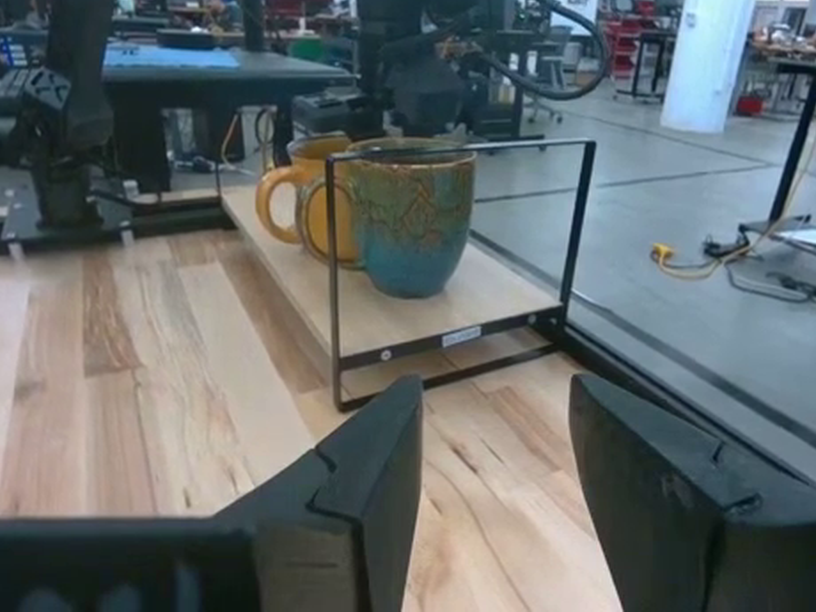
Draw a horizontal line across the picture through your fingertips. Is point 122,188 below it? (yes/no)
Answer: No
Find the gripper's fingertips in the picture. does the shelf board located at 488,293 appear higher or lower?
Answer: Higher
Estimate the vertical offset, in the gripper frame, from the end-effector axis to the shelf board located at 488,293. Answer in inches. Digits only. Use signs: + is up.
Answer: -4.6
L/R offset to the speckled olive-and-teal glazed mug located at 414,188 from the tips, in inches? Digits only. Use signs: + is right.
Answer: -1.2
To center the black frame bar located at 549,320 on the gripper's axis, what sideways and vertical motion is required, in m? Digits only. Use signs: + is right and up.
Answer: +0.080, -0.136
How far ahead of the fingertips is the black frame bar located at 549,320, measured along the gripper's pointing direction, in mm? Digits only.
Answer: 356
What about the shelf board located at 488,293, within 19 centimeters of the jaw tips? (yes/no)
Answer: No
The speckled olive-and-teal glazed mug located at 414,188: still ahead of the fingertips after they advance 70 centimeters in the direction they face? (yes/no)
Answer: No
